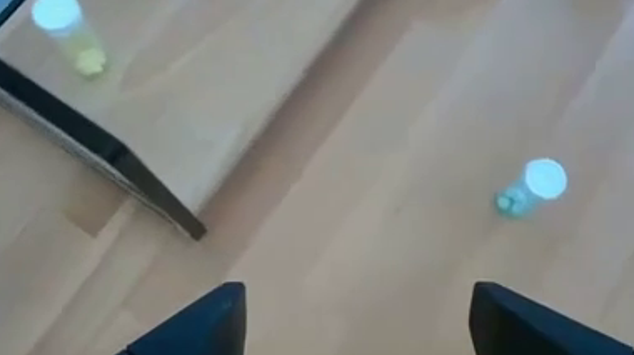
(1) Retreating from the white-capped bottle at (55, 10): gripper down or up in the image?
[1] down
[2] up
Solution: 1
(2) The camera is staying still. Which way should the white-capped bottle at (55, 10) move so it's centred from side to side in the photo?
[1] right
[2] left
Solution: 1
(3) Would the fingertips overshoot the level of the white-capped bottle at (55, 10) were the gripper moved 0.1 meters forward along its axis?
[1] No
[2] Yes
Solution: 1
